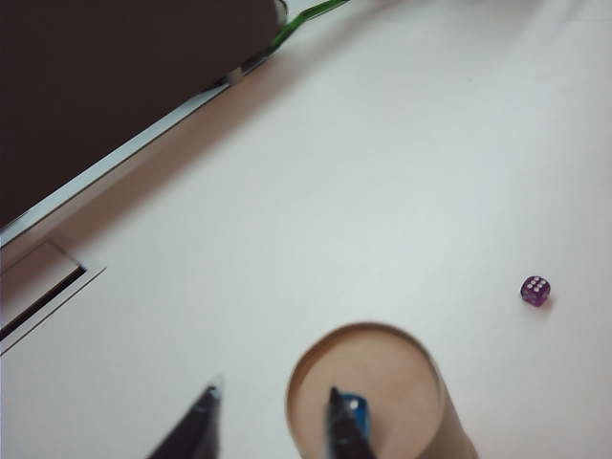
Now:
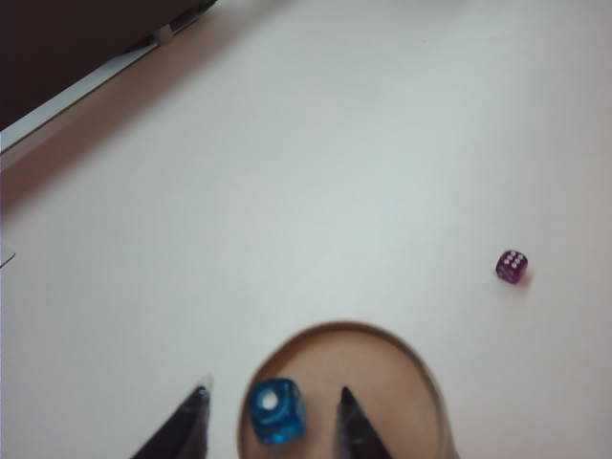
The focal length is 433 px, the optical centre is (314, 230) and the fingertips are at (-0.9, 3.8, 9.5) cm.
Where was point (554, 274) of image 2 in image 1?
[576, 299]
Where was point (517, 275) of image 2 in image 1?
[540, 299]
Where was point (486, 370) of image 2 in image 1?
[504, 381]
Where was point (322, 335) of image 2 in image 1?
[350, 334]
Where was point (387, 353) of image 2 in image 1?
[403, 348]
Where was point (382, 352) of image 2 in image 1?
[399, 347]
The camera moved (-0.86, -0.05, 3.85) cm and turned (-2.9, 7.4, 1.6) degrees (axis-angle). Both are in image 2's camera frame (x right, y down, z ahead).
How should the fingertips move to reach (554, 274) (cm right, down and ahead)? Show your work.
In image 1: (576, 299)
Lens distortion: small
Without the rotation = (576, 299) rotated by (2.9, -7.4, -1.6) degrees = (505, 267)
Shift in x = 505 − 554 = -49 px
Pixels from centre = 505 − 314 = 191 px
Depth = (focal length × move right − pixels from centre × move ahead) / shift = (433 × (-0.86) − 191 × 3.85) / (-49) = (-372.38 − 735.35) / (-49) = -1107.73 / (-49) = 22.6 cm
Right of the camera = (x − centre x) × depth / focal length = (554 − 314) × 22.6 / 433 = 12.5 cm
Down from the camera = (y − centre y) × depth / focal length = (274 − 230) × 22.6 / 433 = 2.3 cm
From the fingertips = (right, down, depth) − fingertips = (12.5, 2.3, 22.6) − (-0.9, 3.8, 9.5) = (13.4, -1.5, 13.1) cm
Between the fingers? no
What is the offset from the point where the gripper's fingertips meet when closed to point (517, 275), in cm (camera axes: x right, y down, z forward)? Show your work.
In image 1: (540, 299)
Lens distortion: small
Without the rotation = (540, 299) rotated by (2.9, -7.4, -1.6) degrees = (473, 268)
Shift in x = 473 − 517 = -44 px
Pixels from centre = 473 − 314 = 159 px
Depth = (focal length × move right − pixels from centre × move ahead) / shift = (433 × (-0.86) − 159 × 3.85) / (-44) = (-372.38 − 612.15) / (-44) = -984.53 / (-44) = 22.4 cm
Right of the camera = (x − centre x) × depth / focal length = (517 − 314) × 22.4 / 433 = 10.5 cm
Down from the camera = (y − centre y) × depth / focal length = (275 − 230) × 22.4 / 433 = 2.3 cm
From the fingertips = (right, down, depth) − fingertips = (10.5, 2.3, 22.4) − (-0.9, 3.8, 9.5) = (11.4, -1.5, 12.9) cm
Between the fingers? no
